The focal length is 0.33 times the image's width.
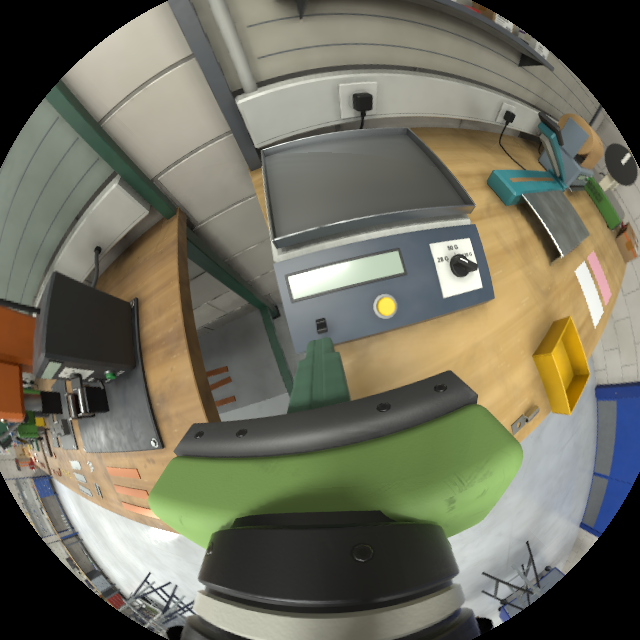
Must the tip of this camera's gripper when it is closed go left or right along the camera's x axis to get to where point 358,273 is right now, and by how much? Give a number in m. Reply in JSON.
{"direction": "right", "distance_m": 0.044}

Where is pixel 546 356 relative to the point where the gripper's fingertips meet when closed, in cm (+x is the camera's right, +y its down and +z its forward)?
(35.9, 3.1, 1.4)

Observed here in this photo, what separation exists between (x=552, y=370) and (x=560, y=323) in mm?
97

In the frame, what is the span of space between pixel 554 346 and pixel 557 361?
0.299ft

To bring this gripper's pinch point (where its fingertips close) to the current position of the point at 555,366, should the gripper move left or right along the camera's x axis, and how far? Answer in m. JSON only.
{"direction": "right", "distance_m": 0.369}

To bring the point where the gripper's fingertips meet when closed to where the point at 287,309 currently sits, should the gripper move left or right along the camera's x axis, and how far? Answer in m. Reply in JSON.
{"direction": "left", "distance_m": 0.042}

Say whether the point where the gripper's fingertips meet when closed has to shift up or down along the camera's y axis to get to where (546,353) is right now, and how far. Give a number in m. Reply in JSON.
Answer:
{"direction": "down", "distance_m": 0.026}

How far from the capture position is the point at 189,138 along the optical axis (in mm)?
263

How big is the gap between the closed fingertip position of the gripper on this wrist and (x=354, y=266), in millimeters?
119

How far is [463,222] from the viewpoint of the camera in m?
0.24

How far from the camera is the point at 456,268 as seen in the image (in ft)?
0.77

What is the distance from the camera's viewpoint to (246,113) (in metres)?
0.23

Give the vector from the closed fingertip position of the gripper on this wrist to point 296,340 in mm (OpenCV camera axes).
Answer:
(-31, -2, 76)

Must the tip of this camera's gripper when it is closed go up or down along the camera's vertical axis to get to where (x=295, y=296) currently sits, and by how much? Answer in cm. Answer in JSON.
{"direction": "up", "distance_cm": 5.5}

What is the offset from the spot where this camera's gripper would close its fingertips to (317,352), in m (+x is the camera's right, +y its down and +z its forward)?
(-0.004, -0.004, -0.031)

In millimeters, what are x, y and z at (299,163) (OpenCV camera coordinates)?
(-33, -251, 278)

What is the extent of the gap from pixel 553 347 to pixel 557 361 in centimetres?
9.2

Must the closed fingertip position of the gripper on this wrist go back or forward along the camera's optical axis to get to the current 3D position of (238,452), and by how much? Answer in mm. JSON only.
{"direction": "back", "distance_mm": 128}

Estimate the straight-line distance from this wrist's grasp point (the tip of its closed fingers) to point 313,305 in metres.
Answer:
0.09

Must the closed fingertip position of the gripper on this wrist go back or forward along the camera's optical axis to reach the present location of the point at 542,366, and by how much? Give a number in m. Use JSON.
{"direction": "forward", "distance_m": 0.027}
